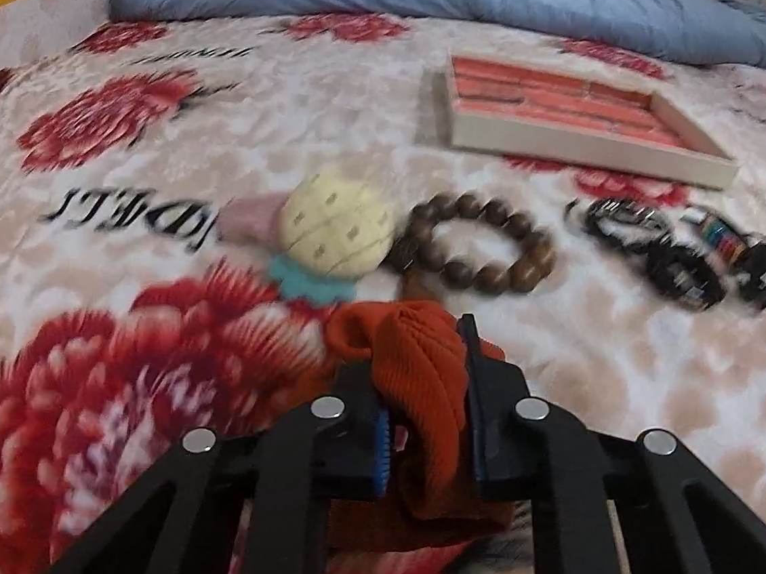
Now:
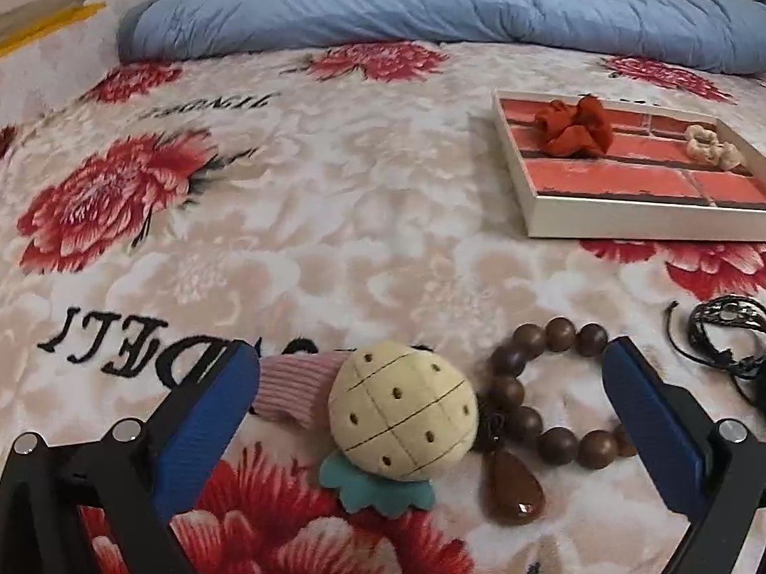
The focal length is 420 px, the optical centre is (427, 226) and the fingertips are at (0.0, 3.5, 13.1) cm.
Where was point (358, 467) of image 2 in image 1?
[297, 263]
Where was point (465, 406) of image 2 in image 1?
[383, 215]
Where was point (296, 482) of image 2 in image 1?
[248, 281]
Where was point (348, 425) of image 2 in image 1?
[292, 227]
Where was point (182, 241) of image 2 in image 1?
[172, 141]
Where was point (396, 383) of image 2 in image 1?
[333, 190]
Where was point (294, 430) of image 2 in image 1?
[252, 247]
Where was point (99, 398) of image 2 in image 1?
[90, 246]
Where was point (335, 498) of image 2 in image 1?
[277, 291]
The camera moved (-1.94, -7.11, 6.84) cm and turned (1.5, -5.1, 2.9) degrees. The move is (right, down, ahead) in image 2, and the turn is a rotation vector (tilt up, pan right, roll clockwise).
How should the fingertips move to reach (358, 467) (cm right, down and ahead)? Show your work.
In image 1: (297, 263)
Lens distortion: too large to triangulate
Depth by eye: about 15.1 cm
Right of the camera: about -2.9 cm
Down from the camera: about 10.0 cm
Offset = (right, down, depth) - fingertips = (-2.9, 10.0, 15.1) - (0.0, 3.5, 13.1) = (-2.9, 6.5, 2.0) cm
Between the fingers? no
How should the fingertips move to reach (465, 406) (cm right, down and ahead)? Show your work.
In image 1: (383, 215)
Lens distortion: too large to triangulate
Depth by eye: about 15.9 cm
Right of the camera: about 1.5 cm
Down from the camera: about 7.4 cm
Offset = (right, down, depth) - fingertips = (1.5, 7.4, 15.9) - (0.0, 3.5, 13.1) = (1.5, 3.9, 2.8) cm
Between the fingers? no
